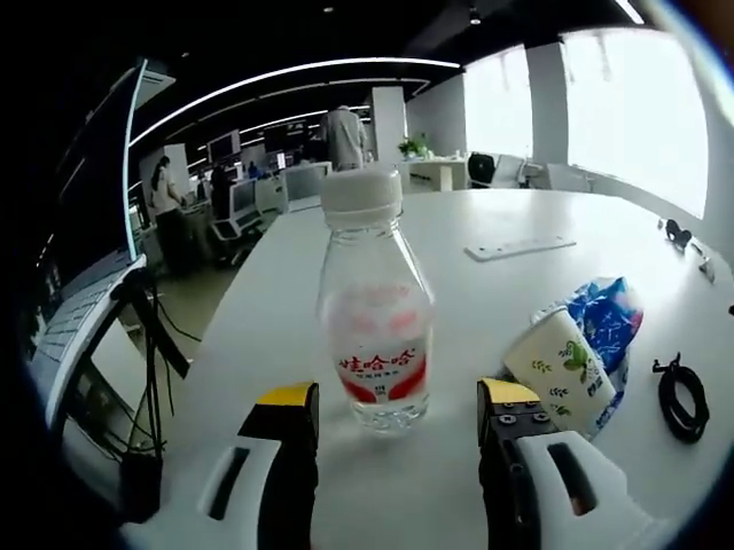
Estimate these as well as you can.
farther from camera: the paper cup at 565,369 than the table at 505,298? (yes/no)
no
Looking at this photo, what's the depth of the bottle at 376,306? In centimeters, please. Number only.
9.7
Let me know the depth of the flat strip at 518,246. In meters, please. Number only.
0.431
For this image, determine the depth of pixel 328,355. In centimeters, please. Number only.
23.8
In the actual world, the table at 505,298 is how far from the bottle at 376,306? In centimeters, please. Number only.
25.6
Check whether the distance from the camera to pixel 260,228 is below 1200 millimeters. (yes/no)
no
